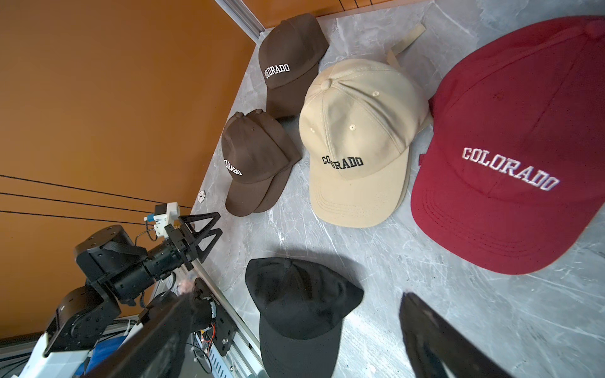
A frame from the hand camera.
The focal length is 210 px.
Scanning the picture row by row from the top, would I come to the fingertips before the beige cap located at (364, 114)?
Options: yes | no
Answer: no
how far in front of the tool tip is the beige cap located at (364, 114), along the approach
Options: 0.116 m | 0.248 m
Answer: 0.248 m
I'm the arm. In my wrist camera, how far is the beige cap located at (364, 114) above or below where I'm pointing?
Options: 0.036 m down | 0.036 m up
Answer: 0.036 m up
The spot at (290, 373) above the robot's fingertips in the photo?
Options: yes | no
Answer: no
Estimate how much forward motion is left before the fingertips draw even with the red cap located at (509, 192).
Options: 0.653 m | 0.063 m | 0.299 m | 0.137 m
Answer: 0.137 m
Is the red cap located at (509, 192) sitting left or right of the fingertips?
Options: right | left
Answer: right
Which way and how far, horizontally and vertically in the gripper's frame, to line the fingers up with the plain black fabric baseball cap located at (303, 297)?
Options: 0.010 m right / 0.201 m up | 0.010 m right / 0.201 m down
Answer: 0.010 m right / 0.201 m down
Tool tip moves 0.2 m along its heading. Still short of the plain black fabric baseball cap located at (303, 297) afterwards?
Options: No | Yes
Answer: No
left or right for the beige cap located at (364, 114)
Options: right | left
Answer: right
